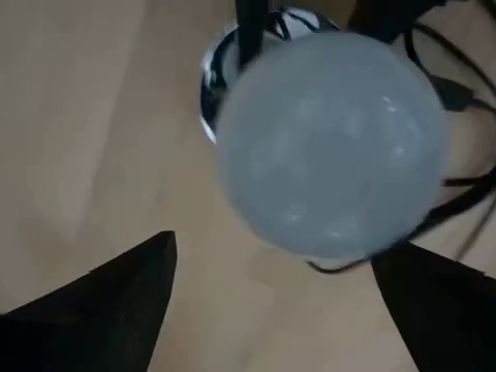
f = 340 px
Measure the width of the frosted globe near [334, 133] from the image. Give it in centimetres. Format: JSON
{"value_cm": 6.0}
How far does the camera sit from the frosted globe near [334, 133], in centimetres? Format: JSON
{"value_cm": 8.1}
